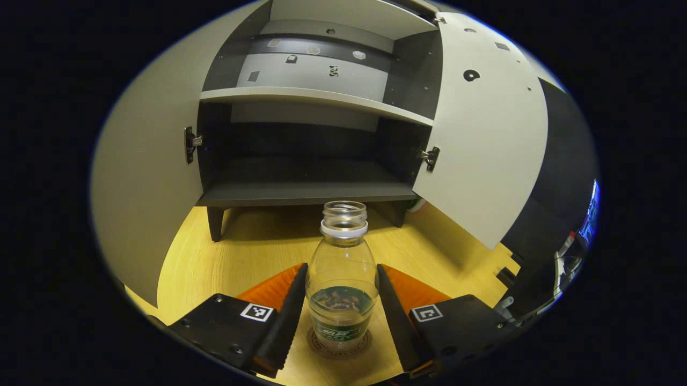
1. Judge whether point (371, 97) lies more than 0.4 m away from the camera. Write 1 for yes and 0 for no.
1
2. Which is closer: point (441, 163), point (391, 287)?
Point (391, 287)
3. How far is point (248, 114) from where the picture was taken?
Approx. 0.371 m
